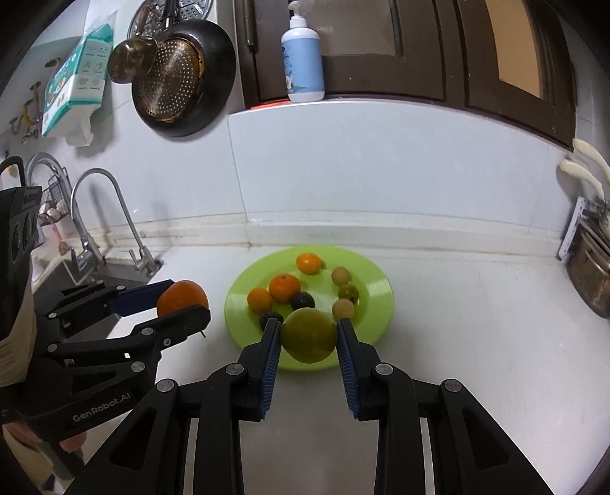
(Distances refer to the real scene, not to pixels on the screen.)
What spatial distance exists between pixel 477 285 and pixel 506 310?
0.216 feet

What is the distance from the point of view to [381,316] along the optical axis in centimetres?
26.4

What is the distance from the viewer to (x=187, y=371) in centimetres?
23.6

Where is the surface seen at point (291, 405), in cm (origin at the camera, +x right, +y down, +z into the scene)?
(-1.7, 14.3, 20.3)

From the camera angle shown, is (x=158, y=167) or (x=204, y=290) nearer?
(x=204, y=290)

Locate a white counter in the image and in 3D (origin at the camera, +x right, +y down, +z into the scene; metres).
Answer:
(457,305), at (0.211, 0.061, 0.280)

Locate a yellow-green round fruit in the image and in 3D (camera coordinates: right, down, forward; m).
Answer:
(309,334), at (0.001, 0.034, 0.107)

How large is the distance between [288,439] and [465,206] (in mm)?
430

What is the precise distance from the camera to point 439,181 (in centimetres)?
32.6

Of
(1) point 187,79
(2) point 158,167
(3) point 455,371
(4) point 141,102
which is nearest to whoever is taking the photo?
(3) point 455,371

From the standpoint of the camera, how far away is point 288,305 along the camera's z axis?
12.05 inches

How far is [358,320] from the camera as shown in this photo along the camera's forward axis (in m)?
0.271

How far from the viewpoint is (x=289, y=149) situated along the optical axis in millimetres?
341

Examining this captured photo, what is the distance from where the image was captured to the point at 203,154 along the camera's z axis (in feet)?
1.184

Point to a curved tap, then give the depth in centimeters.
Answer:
(124, 205), 34.1 centimeters

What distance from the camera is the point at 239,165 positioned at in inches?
14.47

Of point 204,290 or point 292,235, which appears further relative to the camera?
point 292,235

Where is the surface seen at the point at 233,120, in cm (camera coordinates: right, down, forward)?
(-12.2, -23.1, 31.8)

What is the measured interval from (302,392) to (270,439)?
0.061m

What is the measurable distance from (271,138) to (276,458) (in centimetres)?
41.4

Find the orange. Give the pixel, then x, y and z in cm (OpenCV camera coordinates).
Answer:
(182, 296), at (-8.6, 2.4, 14.4)
